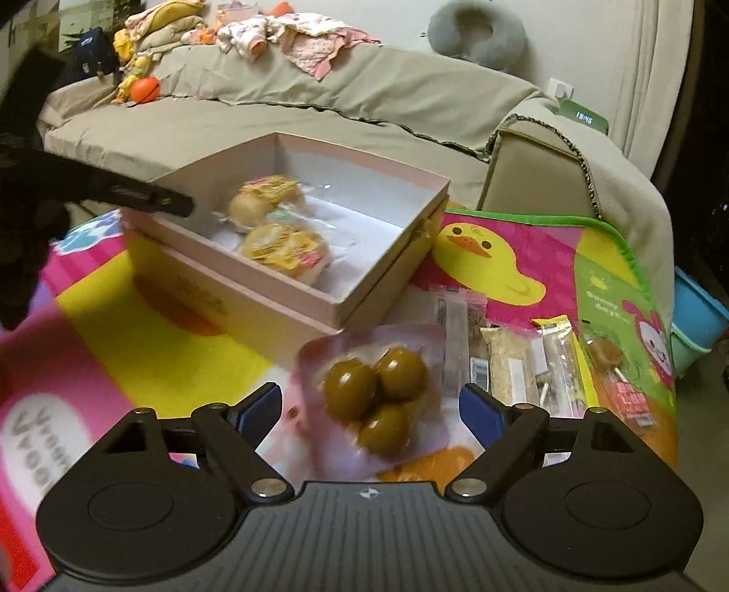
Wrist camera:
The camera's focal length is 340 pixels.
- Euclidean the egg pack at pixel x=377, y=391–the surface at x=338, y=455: 1.5 in
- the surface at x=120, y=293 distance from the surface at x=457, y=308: 10.4 in
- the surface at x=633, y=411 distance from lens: 7.4 in
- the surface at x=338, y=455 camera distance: 6.2 in
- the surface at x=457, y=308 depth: 9.8 in
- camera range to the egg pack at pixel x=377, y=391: 6.2 in
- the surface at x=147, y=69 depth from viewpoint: 46.9 in
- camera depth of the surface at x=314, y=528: 1.8 in
